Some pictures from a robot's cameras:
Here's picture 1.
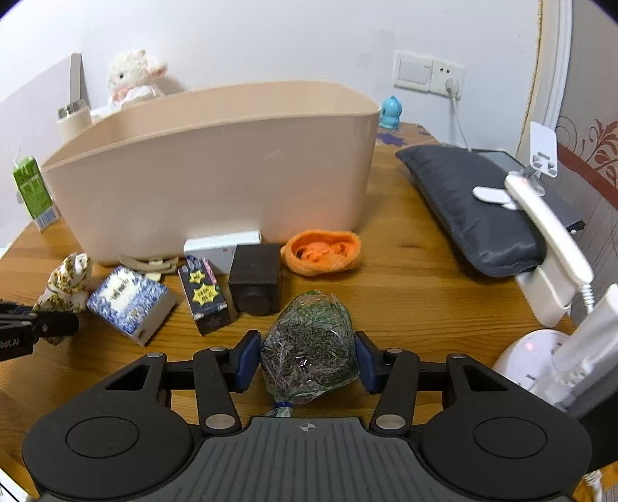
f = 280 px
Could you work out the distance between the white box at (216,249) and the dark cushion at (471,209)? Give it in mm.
222 mm
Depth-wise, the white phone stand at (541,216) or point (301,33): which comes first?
the white phone stand at (541,216)
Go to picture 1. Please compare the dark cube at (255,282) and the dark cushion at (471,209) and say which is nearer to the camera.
the dark cube
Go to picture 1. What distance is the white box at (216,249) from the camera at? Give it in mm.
207 mm
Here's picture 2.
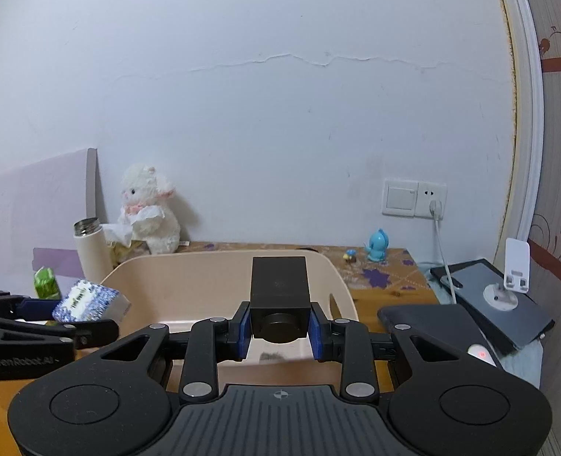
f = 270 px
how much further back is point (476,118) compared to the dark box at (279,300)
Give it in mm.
400 mm
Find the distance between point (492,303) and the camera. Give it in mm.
457 mm
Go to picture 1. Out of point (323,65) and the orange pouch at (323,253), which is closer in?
the orange pouch at (323,253)
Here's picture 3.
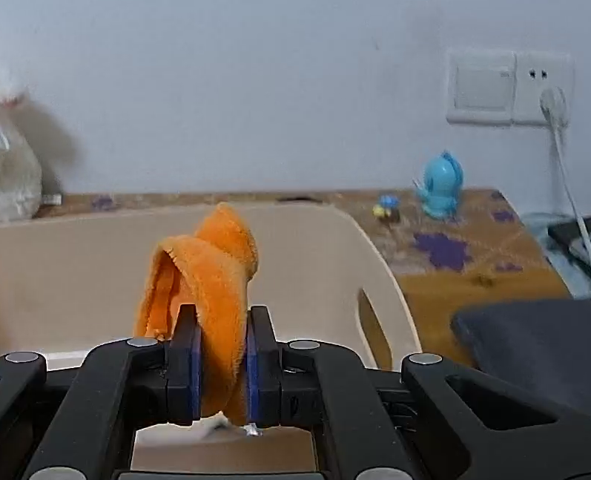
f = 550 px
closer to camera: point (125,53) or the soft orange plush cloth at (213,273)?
the soft orange plush cloth at (213,273)
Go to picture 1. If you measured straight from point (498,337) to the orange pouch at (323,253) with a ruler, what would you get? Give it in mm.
154 mm
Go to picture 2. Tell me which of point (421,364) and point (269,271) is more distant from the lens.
point (269,271)
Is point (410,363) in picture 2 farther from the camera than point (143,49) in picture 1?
no
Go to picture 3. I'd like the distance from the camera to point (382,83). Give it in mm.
630 mm
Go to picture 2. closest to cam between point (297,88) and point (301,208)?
point (297,88)
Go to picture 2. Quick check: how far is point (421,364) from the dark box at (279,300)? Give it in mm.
75 mm
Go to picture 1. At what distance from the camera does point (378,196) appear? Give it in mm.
321 mm
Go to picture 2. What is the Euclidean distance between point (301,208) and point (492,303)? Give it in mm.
508 mm
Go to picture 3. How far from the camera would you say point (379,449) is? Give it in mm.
68 mm
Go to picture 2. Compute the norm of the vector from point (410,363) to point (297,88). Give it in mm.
613 mm
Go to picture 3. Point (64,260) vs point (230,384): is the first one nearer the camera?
no
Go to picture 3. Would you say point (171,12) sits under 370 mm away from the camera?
no
